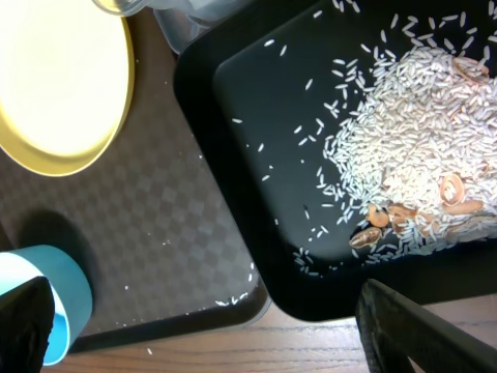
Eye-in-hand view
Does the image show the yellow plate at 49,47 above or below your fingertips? above
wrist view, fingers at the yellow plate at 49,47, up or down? up
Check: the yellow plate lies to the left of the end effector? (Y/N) Y
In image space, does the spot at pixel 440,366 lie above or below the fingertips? below
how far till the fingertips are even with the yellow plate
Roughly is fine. about 241 mm
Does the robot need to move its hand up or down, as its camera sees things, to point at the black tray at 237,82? up
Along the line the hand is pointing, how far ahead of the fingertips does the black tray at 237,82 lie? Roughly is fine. about 168 mm
